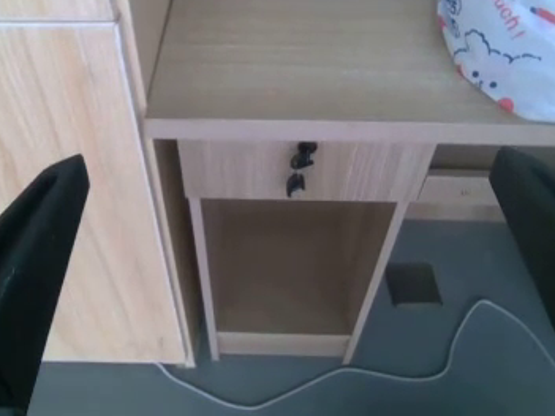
Input: Need to know if the spot at pixel x=280, y=410 is further from the camera than the spot at pixel x=397, y=37.
Options: No | Yes
Output: Yes
Input: In terms of distance to the camera, which is greater: the spot at pixel x=541, y=75 or the small drawer seen at x=310, y=174?
Options: the small drawer seen at x=310, y=174 | the spot at pixel x=541, y=75
Output: the small drawer seen at x=310, y=174
Input: Please tell me the depth of the spot at pixel x=348, y=369 as seen from the camera.
Options: 18.4 inches | 40.0 inches
Output: 40.0 inches
Input: Check if the spot at pixel x=516, y=277 is closer to camera than the spot at pixel x=79, y=389.
Options: No | Yes
Output: No
Input: In this picture, how far from the camera is the spot at pixel x=503, y=339?
Options: 149.4 inches | 22.4 inches | 79.4 inches | 42.2 inches
Output: 42.2 inches
